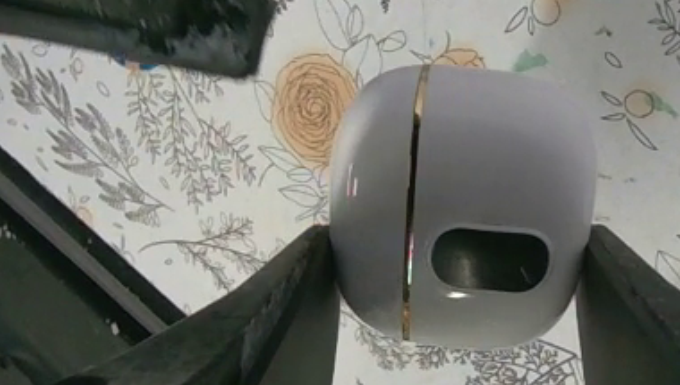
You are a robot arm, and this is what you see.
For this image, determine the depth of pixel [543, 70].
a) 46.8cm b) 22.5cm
b)
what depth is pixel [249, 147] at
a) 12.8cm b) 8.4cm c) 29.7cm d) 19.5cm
c)
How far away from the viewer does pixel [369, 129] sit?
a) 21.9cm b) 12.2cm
b)
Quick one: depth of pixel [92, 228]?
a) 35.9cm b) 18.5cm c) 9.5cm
a)
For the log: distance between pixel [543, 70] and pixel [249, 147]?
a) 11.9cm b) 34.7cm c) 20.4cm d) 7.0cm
a)
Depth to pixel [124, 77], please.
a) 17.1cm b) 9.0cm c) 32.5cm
c)
